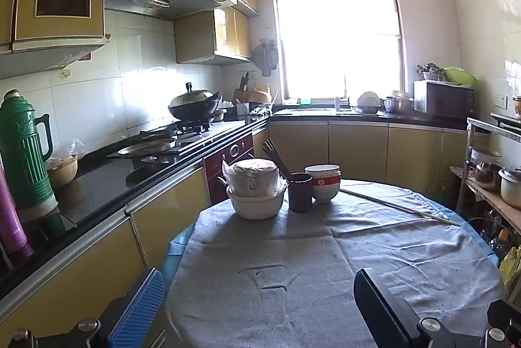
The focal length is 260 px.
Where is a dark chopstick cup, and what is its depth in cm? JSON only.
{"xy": [301, 184], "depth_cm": 78.2}
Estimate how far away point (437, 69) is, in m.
1.504
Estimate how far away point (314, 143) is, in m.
1.796
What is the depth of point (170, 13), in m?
1.318
